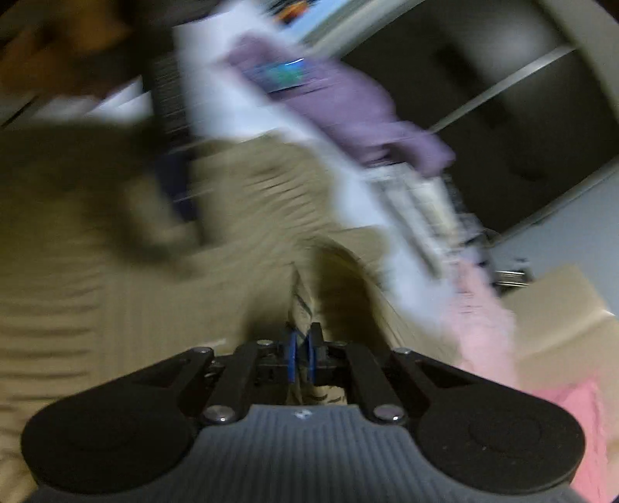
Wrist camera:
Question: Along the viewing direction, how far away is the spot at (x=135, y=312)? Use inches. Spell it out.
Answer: six inches

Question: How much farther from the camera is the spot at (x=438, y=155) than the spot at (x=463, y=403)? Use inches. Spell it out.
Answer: twenty-nine inches

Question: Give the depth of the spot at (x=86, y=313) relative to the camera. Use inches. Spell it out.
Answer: five inches

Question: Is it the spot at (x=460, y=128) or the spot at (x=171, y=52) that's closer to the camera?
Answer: the spot at (x=171, y=52)

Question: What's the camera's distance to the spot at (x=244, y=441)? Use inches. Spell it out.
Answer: two inches

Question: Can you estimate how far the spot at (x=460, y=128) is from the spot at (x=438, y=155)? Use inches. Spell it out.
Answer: forty-nine inches

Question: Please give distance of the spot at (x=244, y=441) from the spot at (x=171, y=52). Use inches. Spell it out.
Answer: six inches

